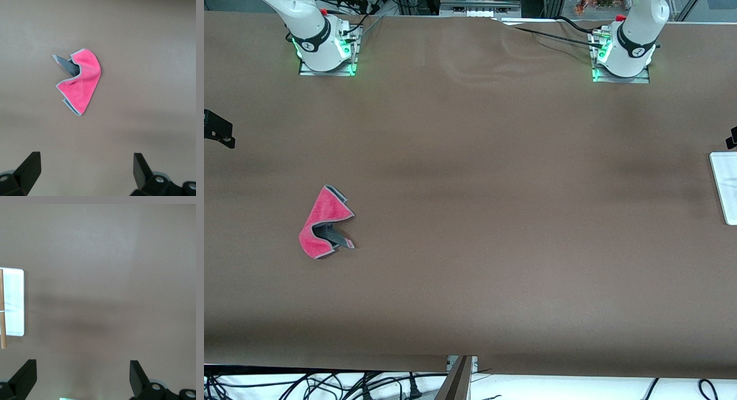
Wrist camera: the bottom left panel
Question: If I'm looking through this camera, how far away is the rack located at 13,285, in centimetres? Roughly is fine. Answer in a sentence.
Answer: In camera coordinates, the rack located at 13,285 has a depth of 53 centimeters.

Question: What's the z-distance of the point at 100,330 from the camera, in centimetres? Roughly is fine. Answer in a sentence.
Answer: The point at 100,330 has a depth from the camera of 59 centimeters.

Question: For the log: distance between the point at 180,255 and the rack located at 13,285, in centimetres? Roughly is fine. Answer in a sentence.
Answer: A straight line from the point at 180,255 to the rack located at 13,285 would be 58 centimeters long.

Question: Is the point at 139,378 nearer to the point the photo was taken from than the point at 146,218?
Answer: yes

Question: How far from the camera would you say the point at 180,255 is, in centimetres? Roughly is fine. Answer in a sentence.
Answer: The distance between the lens and the point at 180,255 is 54 centimeters.

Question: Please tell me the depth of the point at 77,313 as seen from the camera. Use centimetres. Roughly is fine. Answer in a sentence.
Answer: Looking through the camera, the point at 77,313 is about 57 centimeters away.

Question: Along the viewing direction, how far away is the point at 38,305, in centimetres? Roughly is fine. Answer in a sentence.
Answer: The estimated depth of the point at 38,305 from the camera is 55 centimeters.

